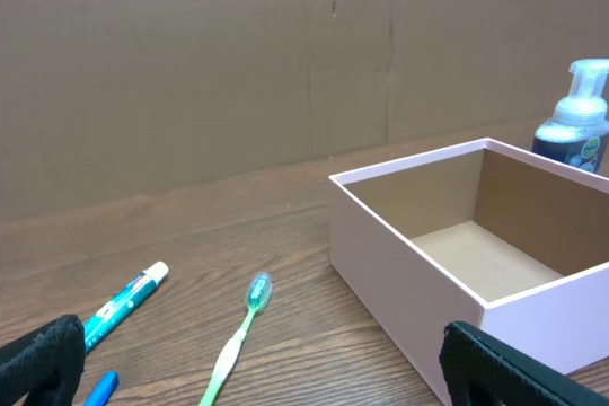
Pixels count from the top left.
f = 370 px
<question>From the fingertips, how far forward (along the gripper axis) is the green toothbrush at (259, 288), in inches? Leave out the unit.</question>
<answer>8.0</answer>
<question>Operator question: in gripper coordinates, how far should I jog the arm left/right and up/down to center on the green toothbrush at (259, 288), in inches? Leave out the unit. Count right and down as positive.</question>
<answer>[-0.2, 5.9]</answer>
